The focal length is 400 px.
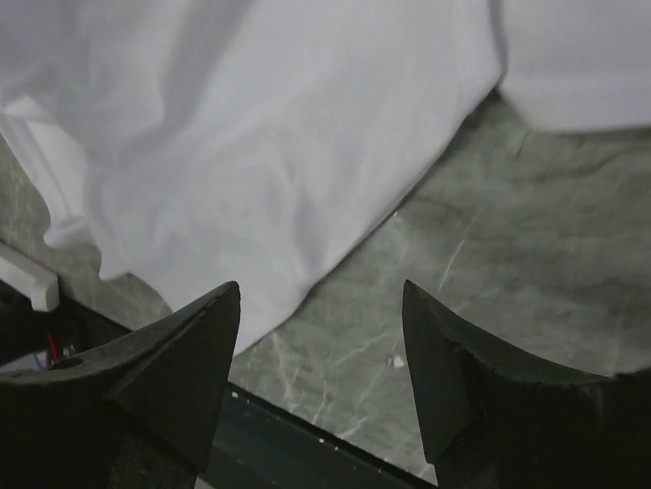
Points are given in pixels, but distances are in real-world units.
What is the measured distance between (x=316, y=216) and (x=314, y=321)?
6.5cm

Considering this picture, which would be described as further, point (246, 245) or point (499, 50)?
point (246, 245)

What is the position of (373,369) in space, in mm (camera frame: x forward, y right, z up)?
(226, 23, -71)

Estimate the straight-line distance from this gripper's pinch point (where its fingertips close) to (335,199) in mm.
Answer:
73

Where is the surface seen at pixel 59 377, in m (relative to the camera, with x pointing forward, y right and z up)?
(0.061, -0.042, -0.021)

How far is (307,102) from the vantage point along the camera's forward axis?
20.2 centimetres

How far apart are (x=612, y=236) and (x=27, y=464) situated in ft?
0.58

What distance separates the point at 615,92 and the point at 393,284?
0.394ft

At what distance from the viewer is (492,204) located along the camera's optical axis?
0.17 metres

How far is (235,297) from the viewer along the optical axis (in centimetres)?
14.0

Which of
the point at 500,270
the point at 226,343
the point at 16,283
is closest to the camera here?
the point at 226,343

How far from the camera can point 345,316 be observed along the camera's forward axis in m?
0.23

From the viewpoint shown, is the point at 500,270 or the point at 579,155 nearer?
the point at 579,155

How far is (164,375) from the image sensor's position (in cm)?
8.3

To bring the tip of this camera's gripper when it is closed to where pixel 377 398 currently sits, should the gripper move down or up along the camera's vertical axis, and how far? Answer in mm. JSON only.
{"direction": "down", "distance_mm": 71}

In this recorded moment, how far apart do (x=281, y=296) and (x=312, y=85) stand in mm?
124

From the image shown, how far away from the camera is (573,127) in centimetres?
14.5

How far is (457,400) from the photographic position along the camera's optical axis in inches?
3.13

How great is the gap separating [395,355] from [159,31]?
0.781 ft

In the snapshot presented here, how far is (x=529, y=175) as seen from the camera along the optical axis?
15.7 cm

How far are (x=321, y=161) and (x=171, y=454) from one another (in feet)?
0.50

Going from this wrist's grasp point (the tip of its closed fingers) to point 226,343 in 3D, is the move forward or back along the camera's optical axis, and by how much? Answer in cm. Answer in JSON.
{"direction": "back", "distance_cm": 2.1}

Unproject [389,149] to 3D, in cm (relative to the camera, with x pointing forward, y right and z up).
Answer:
(18.5, 2.6, 4.3)

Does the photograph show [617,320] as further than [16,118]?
No

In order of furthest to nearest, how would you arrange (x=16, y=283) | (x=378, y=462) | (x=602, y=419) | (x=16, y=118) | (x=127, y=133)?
(x=16, y=283)
(x=16, y=118)
(x=127, y=133)
(x=378, y=462)
(x=602, y=419)

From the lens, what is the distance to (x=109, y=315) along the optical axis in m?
0.38

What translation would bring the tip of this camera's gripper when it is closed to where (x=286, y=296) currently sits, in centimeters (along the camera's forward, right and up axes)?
(9.5, -2.3, -1.4)
